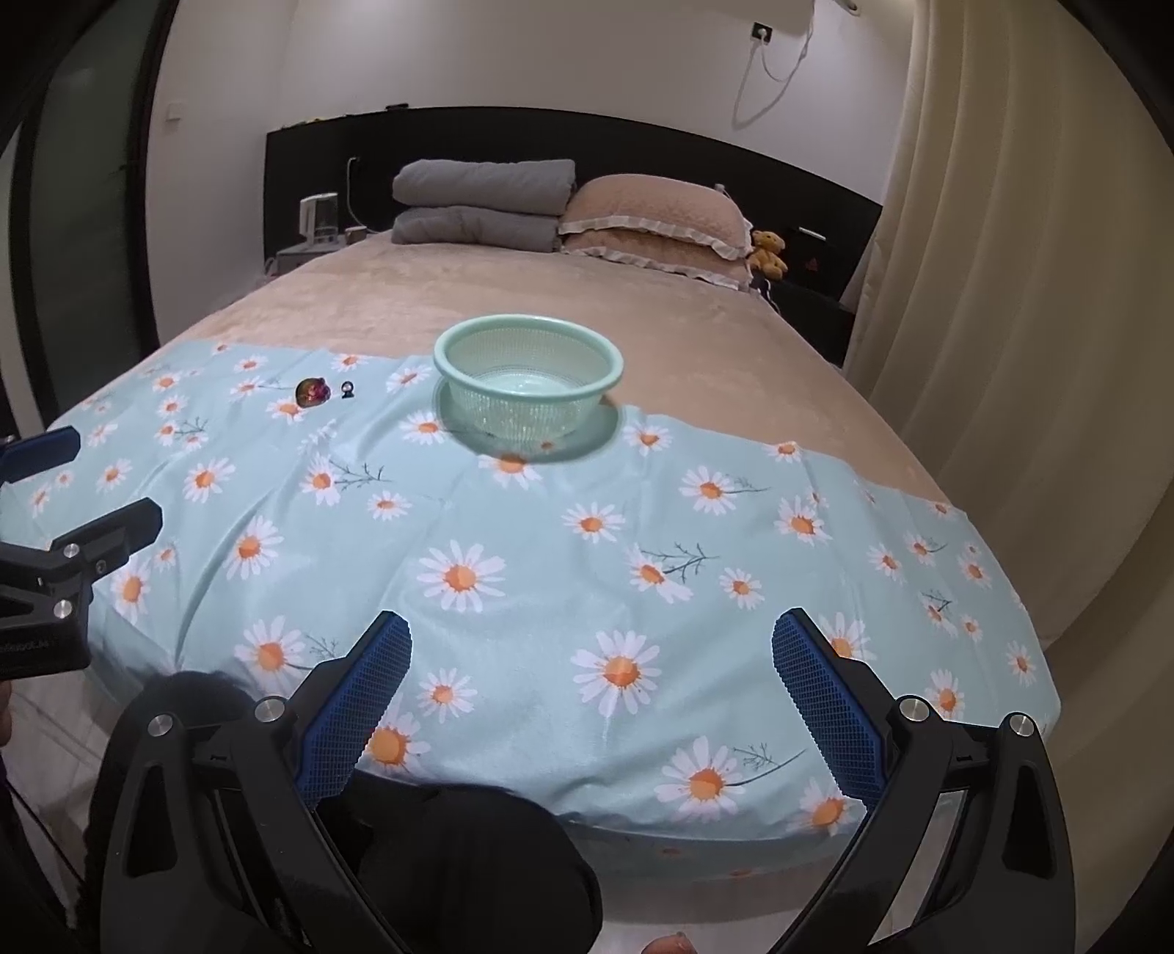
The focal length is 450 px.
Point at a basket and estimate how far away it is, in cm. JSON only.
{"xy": [527, 379], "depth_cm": 57.1}
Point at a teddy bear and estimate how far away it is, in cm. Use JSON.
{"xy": [764, 253], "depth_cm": 159.0}
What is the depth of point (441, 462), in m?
0.420
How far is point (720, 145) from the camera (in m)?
1.428
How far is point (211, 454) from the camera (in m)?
0.357
